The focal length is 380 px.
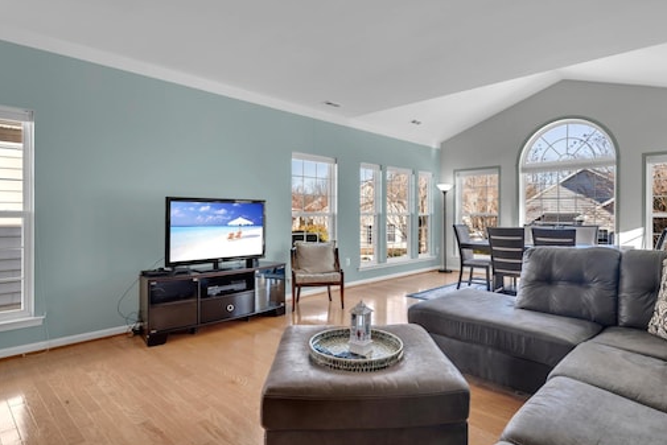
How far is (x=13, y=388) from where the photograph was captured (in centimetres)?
264

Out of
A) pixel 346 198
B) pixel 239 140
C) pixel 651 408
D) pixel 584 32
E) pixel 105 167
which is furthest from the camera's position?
pixel 346 198

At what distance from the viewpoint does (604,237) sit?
4.86 meters

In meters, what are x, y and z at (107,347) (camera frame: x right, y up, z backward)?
(-1.91, -1.06, -3.39)

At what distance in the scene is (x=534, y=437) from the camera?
122 cm

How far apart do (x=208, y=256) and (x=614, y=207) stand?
5811 mm

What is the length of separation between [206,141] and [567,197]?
18.4 ft

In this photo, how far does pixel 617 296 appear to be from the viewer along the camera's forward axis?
2.36 m

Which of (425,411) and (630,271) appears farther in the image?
(630,271)

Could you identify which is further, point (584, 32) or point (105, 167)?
point (105, 167)

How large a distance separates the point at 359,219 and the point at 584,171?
3.73 meters

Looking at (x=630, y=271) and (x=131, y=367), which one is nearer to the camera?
(x=630, y=271)

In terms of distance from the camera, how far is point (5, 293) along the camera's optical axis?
3.19m

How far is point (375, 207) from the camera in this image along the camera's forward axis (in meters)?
6.32

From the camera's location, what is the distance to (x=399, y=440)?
160 cm

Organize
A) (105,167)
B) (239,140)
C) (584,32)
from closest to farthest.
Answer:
(584,32)
(105,167)
(239,140)

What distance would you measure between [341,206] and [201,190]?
2.15m

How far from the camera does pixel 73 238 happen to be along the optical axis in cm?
344

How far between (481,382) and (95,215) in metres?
3.49

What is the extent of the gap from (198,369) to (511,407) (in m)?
2.18

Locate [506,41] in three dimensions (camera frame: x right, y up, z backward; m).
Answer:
(1.41, 1.47, -2.97)

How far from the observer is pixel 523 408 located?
1411 millimetres

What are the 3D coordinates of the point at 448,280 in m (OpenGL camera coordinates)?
(1.95, -0.97, -6.30)
